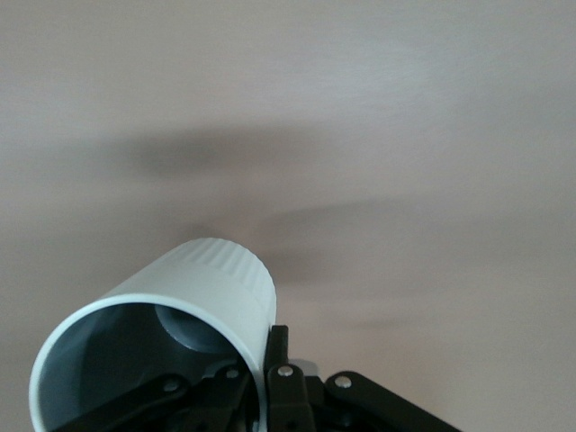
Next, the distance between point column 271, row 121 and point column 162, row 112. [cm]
7.8 cm
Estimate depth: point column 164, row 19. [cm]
23.1 cm
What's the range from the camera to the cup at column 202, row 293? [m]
0.131 m
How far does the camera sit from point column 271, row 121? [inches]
9.8 in
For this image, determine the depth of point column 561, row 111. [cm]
24.5 cm
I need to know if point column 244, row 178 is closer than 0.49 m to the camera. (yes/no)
yes
